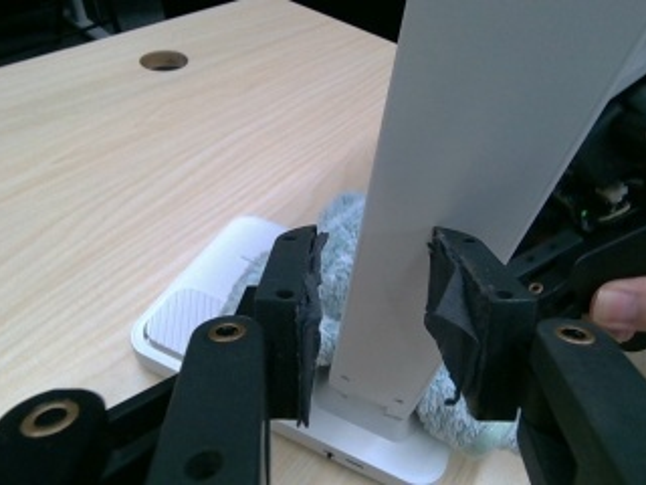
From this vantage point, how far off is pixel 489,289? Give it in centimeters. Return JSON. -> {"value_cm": 7.7}
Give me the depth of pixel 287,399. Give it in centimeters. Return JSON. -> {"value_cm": 7.8}
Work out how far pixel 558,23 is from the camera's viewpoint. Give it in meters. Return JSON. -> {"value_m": 0.072}
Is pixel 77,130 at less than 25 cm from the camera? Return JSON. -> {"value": false}
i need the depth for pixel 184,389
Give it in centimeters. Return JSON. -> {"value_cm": 5.9}
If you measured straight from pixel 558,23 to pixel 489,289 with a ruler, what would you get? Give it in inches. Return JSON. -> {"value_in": 1.8}
